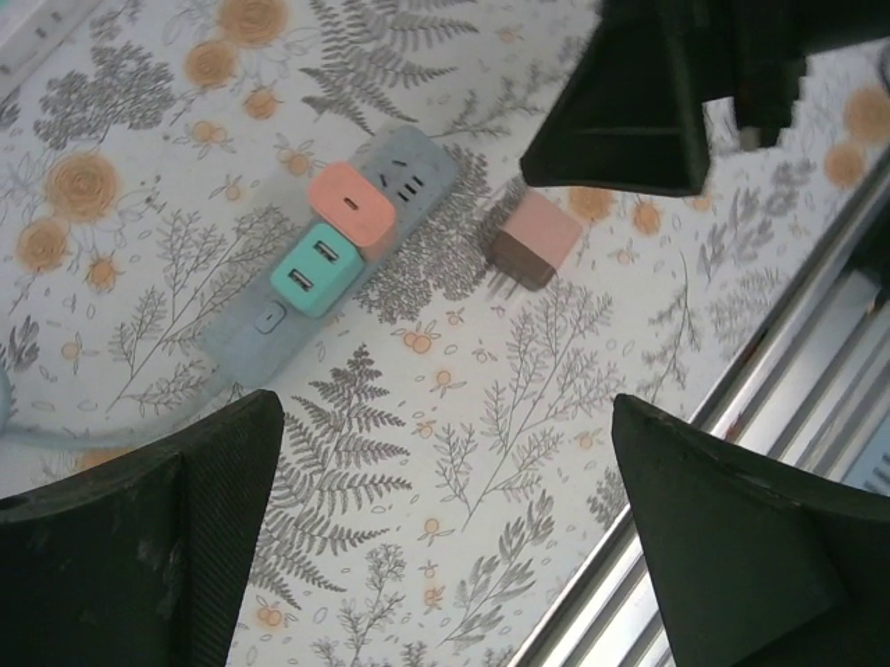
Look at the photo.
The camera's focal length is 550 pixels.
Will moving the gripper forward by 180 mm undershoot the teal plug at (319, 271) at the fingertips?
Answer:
no
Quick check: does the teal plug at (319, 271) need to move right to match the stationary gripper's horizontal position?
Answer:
yes
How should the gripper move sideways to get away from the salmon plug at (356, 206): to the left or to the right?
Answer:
right
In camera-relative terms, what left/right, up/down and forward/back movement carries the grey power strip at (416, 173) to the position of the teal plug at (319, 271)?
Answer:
44 mm left; 62 mm down; 52 mm back
